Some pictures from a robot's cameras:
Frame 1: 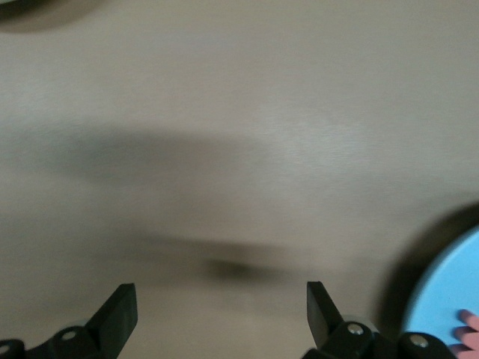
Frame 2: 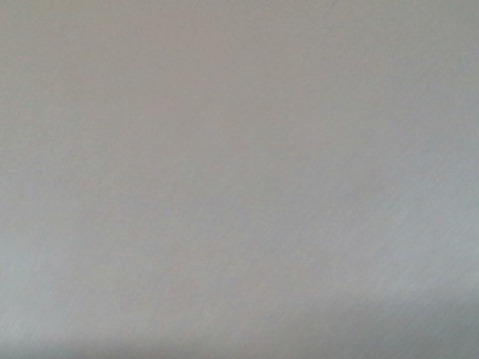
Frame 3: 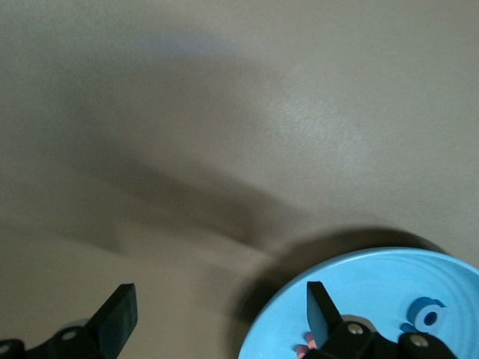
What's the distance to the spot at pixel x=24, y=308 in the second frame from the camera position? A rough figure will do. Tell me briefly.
I'd estimate 0.18 m.
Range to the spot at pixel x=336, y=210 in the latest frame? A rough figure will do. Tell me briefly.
The depth is 0.19 m.
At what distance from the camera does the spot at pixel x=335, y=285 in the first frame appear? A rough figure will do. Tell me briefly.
Its depth is about 0.21 m.
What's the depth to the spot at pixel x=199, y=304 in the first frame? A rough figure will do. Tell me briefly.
It's 0.20 m away.
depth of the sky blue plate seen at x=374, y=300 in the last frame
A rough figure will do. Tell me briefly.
The sky blue plate seen at x=374, y=300 in the last frame sits about 0.20 m away.
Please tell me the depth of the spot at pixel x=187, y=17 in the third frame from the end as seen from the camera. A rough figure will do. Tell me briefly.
Approximately 0.19 m.
